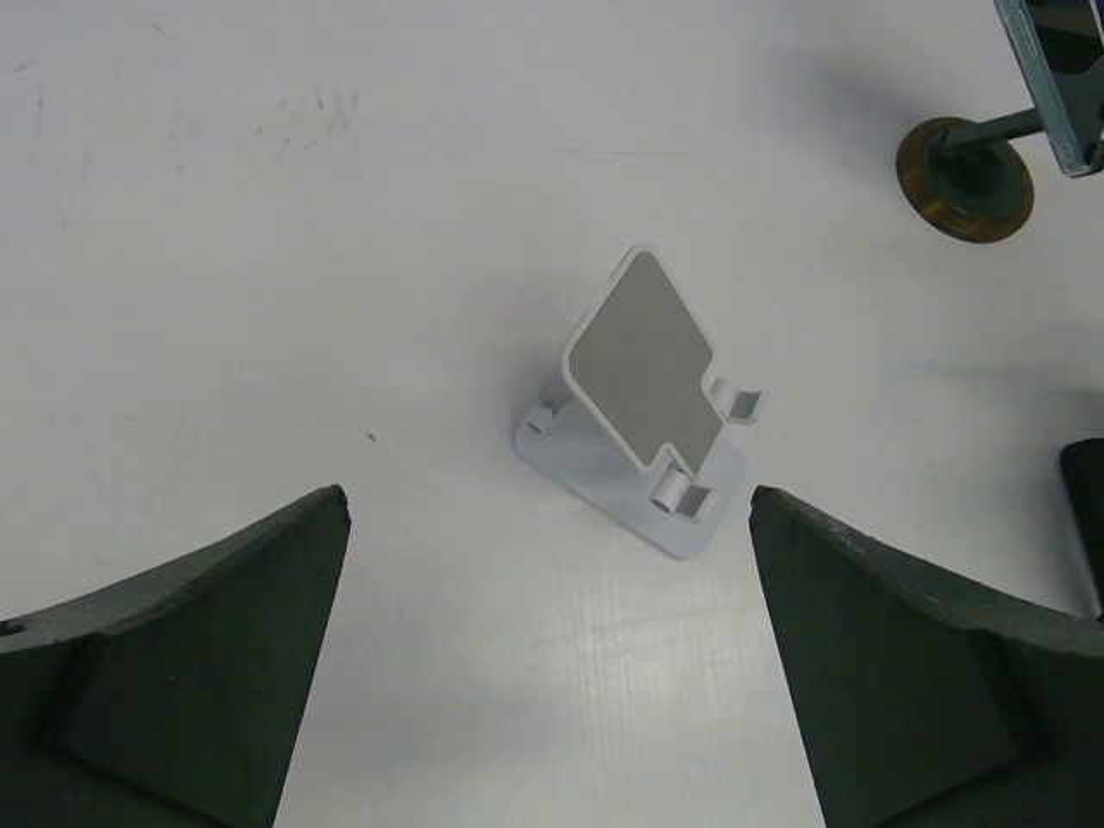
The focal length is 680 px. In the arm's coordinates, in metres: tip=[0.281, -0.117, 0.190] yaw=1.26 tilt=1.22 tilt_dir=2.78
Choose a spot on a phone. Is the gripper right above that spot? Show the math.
Phone: pixel (1056, 35)
Going straight down, the gripper lands at: (501, 585)
Offset right in the image ≈ 0.258 m
Offset up in the image ≈ 0.253 m
Image right, in the arm's axes = (cos(yaw), sin(yaw)) = (cos(1.26), sin(1.26)) = (0.306, 0.952)
Image up, in the arm's axes = (-sin(yaw), cos(yaw)) = (-0.952, 0.306)
Move = offset right * image right + offset up * image up = 0.258 * (0.306, 0.952) + 0.253 * (-0.952, 0.306) = (-0.162, 0.323) m
New position = tip + move = (0.281, -0.117) + (-0.162, 0.323) = (0.119, 0.206) m
Distance to move = sqrt((-0.162)^2 + 0.323^2) = 0.361 m
Lined up (within 0.02 m)? 0.361 >= 0.02, so no
